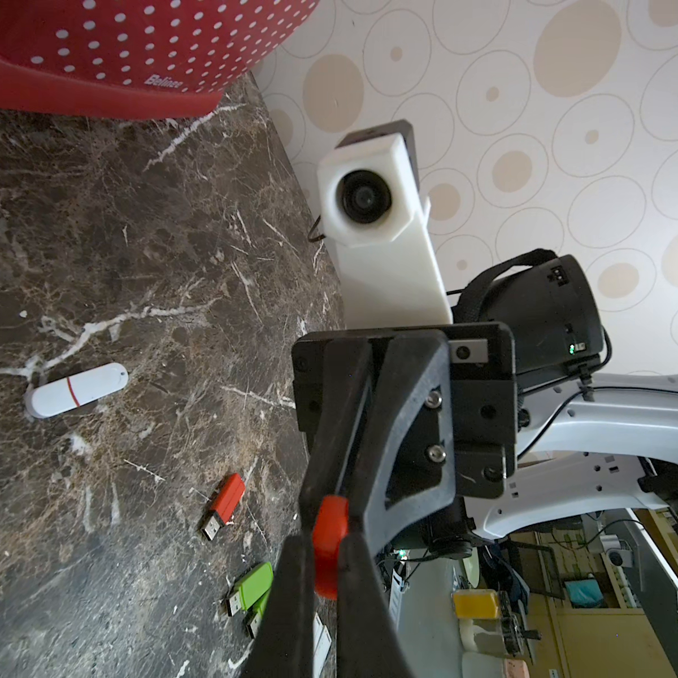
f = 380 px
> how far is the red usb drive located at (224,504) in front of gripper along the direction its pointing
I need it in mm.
152 millimeters
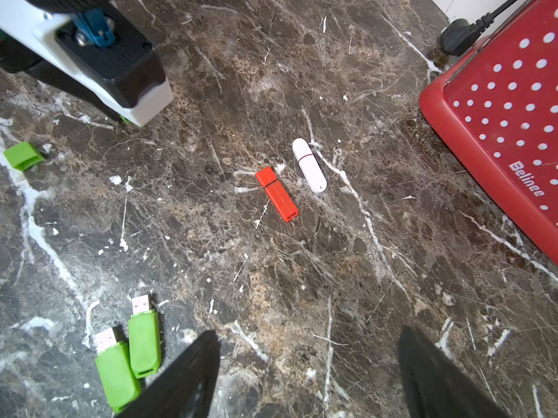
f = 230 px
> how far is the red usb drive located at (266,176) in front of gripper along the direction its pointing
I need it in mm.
161 millimeters
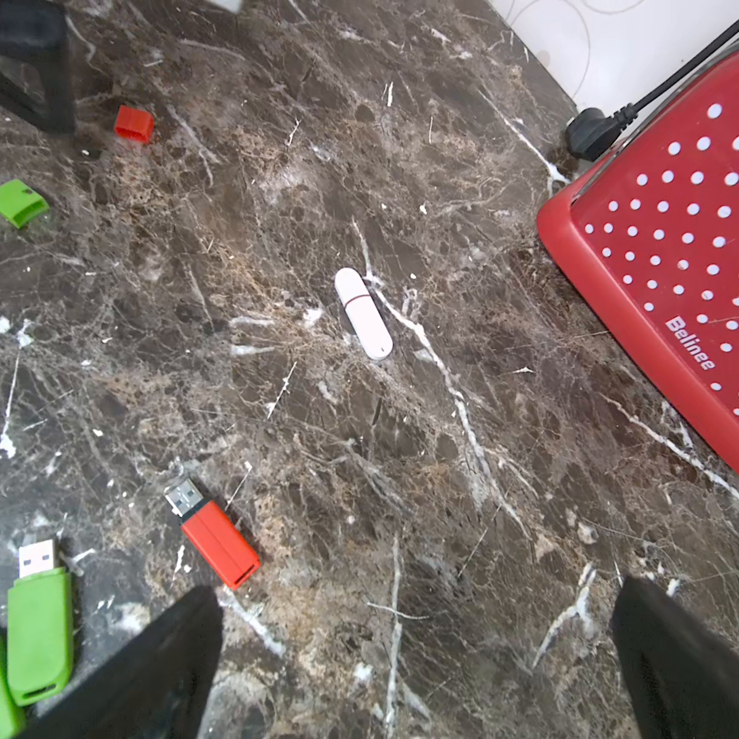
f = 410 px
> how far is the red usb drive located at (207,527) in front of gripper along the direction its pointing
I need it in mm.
81 millimeters
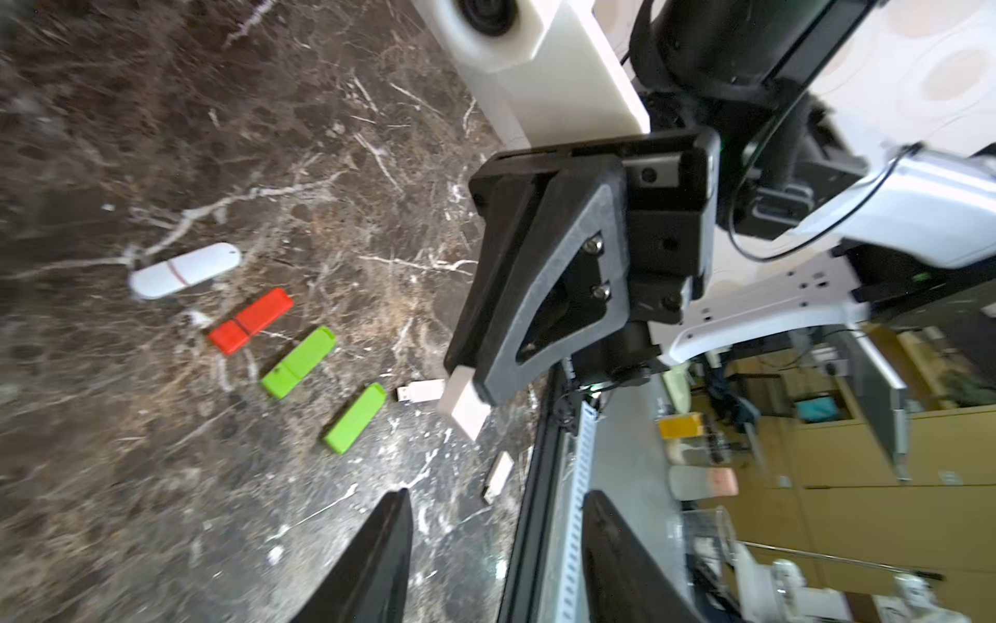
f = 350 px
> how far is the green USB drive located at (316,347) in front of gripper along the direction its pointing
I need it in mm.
166 millimeters
